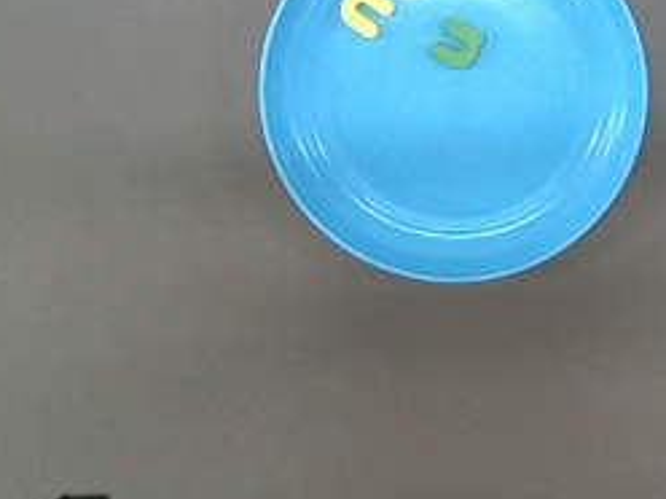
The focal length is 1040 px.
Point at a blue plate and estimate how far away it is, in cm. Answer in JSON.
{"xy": [495, 178], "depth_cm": 55.3}
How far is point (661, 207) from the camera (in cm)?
56.3
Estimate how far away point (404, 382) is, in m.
0.581
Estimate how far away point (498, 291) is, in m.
0.572
